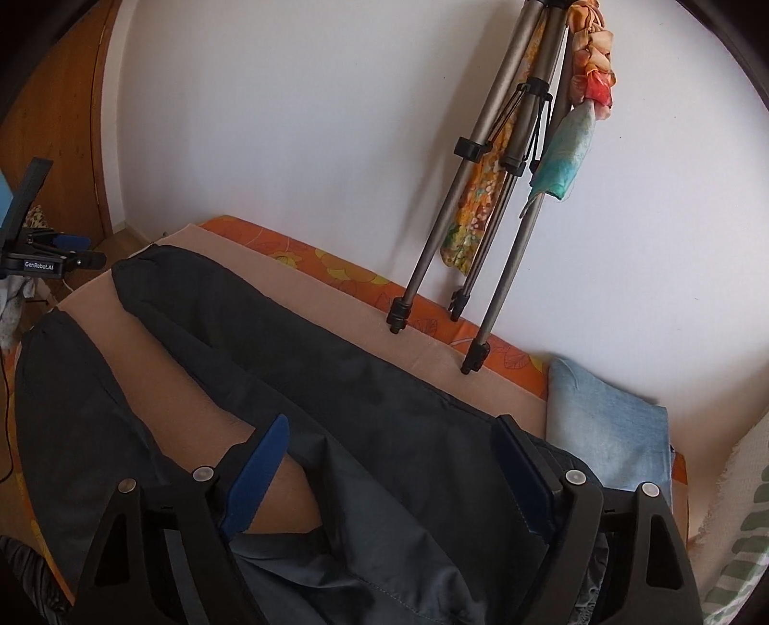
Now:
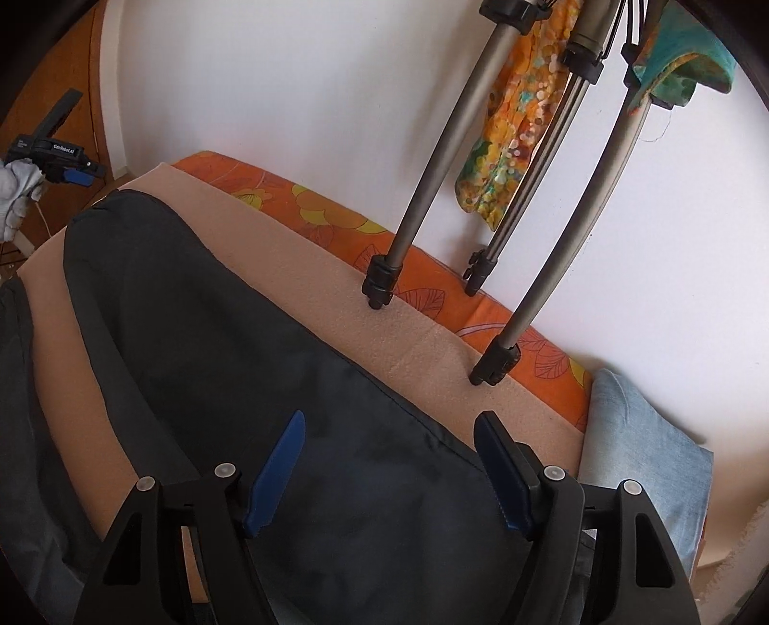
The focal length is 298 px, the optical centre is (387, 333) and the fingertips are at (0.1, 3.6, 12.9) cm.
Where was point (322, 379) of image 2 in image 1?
[374, 372]
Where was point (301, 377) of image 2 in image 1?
[359, 371]
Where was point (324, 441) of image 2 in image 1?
[381, 406]
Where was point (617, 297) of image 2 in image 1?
[554, 307]
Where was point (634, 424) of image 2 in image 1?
[584, 390]
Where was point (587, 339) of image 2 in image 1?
[539, 341]
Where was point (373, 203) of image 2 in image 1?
[378, 259]
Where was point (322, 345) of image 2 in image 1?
[367, 354]
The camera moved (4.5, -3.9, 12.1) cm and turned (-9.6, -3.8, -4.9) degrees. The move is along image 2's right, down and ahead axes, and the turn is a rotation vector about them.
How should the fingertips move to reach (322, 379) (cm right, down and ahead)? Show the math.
In image 1: (374, 372)
Lens distortion: small
With the camera's turn undone = (374, 372) rotated by (9.6, 3.8, 4.9) degrees = (393, 321)
Shift in x = 393 - 322 = 71 px
Pixels from centre = 393 - 387 = 6 px
Depth = (focal length · move right - pixels from centre · move ahead) / shift = (298 · 4.5 - 6 · 12.1) / 71 = (1341 - 72.6) / 71 = 1268.4 / 71 = 17.9 cm
Right of the camera = (x - centre x) · depth / focal length = (322 - 387) · 17.9 / 298 = -3.9 cm
Down from the camera = (y - centre y) · depth / focal length = (379 - 333) · 17.9 / 298 = 2.8 cm
Offset = (right, down, depth) - fingertips = (-3.9, 2.8, 17.9) - (0.1, 3.6, 12.9) = (-4.0, -0.8, 5.0) cm
Is that point where the fingertips would close? no
